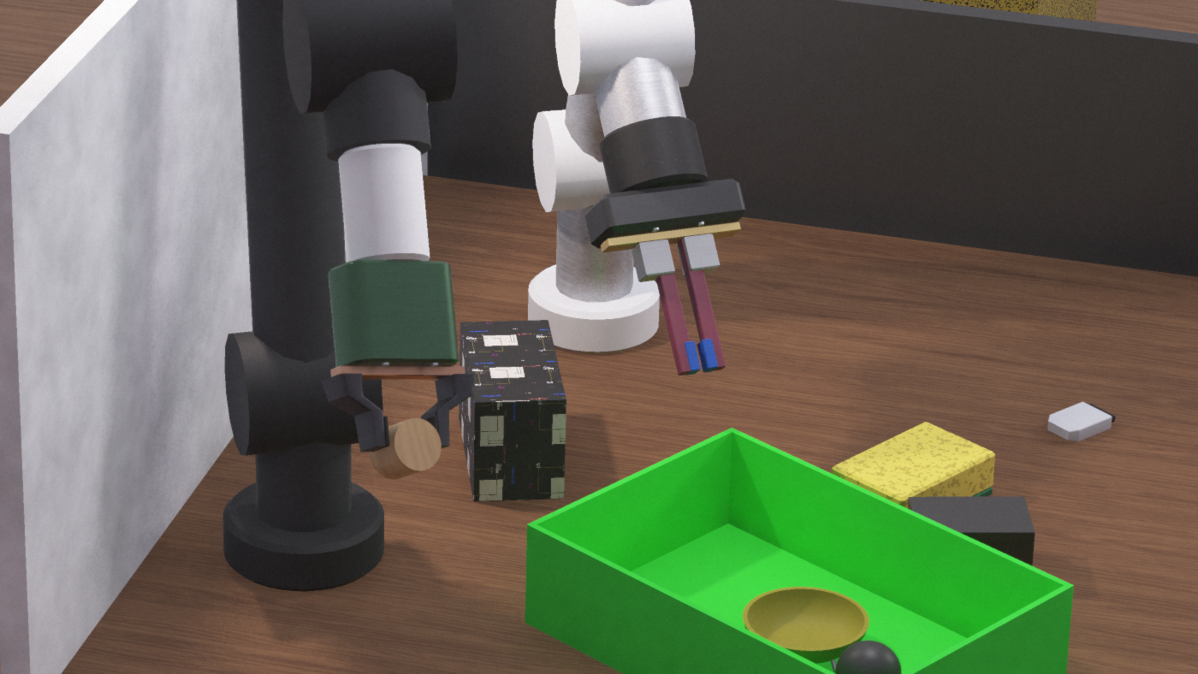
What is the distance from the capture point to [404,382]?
10.417 feet

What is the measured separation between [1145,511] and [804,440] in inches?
10.04

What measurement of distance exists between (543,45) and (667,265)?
543 mm

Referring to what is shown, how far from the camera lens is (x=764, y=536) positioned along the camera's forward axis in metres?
2.97

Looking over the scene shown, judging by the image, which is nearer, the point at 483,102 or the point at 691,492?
the point at 691,492

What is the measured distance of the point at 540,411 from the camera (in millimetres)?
2988

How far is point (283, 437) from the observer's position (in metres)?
2.85

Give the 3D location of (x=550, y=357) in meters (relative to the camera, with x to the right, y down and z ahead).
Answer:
(-0.034, 0.015, 3.041)

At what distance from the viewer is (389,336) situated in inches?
101.35

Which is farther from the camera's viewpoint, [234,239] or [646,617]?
[234,239]

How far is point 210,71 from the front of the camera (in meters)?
2.93

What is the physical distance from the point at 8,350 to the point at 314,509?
0.33 meters

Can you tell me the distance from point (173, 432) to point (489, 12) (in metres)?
0.64

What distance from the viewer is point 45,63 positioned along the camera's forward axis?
2.66 meters

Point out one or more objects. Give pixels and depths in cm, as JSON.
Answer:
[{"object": "box", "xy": [513, 410], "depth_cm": 298.5}, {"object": "bowl", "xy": [807, 621], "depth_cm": 285.5}]

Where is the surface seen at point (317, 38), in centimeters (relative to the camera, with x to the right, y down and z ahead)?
(-16.9, -17.9, 257.9)

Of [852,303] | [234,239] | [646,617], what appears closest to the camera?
[646,617]

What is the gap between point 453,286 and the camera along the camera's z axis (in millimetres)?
3322
